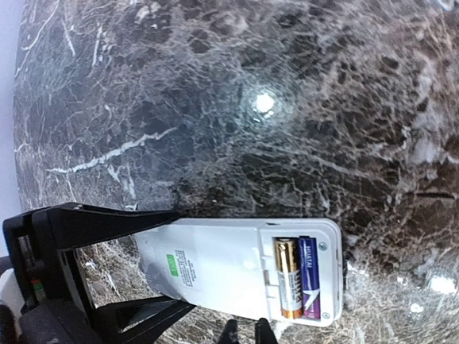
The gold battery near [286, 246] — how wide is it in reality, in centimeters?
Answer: 1.0 centimeters
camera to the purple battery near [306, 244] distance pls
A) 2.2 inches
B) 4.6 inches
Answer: B
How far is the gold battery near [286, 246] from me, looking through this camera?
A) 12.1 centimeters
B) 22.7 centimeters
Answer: A
